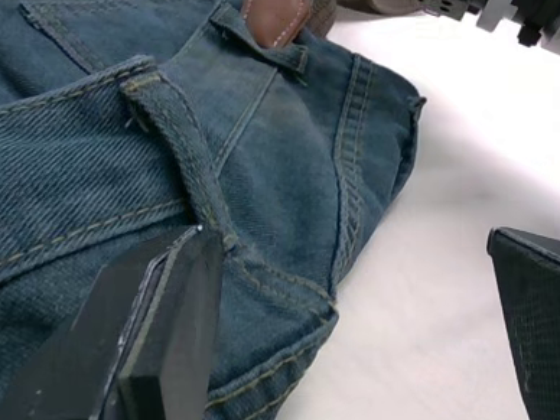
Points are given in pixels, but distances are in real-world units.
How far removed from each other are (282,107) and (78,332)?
188 millimetres

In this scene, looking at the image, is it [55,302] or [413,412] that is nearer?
[55,302]

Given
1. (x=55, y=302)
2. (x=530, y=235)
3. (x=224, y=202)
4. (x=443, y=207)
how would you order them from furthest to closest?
1. (x=443, y=207)
2. (x=224, y=202)
3. (x=55, y=302)
4. (x=530, y=235)

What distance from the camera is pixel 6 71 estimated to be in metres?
0.198

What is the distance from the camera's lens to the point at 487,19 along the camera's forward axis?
259 mm

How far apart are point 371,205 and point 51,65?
0.131 metres

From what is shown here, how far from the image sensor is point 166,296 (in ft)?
0.232

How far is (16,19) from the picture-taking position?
0.219 m

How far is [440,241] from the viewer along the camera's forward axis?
0.257 meters

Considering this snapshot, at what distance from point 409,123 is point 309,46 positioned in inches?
2.50

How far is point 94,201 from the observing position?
0.137 metres

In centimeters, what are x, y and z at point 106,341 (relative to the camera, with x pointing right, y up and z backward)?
(-1.9, -1.4, -6.3)

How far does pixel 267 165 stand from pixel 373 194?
0.052 meters

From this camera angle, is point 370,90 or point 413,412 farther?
point 370,90

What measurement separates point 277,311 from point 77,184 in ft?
0.212

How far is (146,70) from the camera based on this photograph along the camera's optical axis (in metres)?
0.160

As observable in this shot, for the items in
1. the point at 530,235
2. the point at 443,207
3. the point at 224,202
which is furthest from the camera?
the point at 443,207

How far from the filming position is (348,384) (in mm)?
181

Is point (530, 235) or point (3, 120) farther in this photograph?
point (3, 120)

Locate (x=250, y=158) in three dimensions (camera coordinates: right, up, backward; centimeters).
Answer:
(-1.1, 1.9, -21.0)

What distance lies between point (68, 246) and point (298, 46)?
0.585 ft

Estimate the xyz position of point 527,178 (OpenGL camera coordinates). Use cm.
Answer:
(15.1, 2.0, -34.0)

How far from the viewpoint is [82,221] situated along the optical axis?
0.133 m
